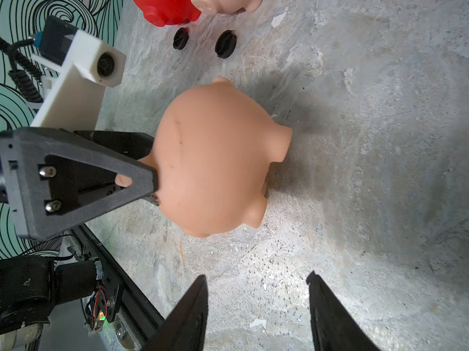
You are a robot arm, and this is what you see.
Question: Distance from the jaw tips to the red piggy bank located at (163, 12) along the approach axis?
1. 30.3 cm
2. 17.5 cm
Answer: 1

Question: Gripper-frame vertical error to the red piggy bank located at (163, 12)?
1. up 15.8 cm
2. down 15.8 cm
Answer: 1

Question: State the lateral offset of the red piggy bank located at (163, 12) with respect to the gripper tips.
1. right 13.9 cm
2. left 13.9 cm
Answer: 2

